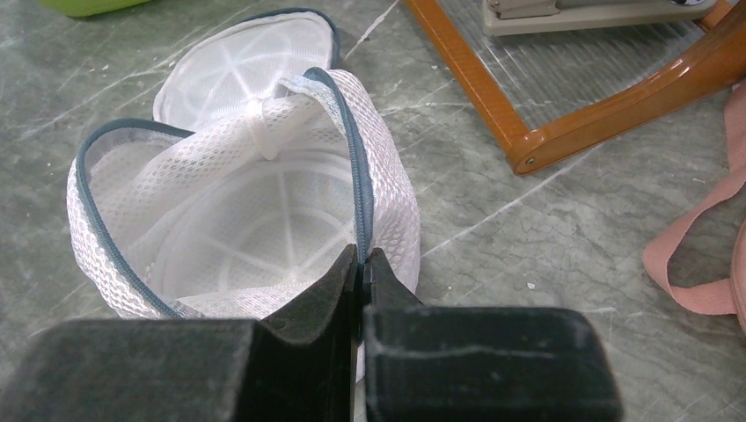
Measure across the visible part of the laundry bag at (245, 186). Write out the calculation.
True size ≈ 14.2 cm
Edges: (68, 185), (412, 187)
Size in pixels = √((412 - 68)² + (187 - 185)²) = 344 px
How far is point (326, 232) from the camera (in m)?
0.239
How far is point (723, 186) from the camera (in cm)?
22.9
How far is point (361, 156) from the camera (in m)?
0.151
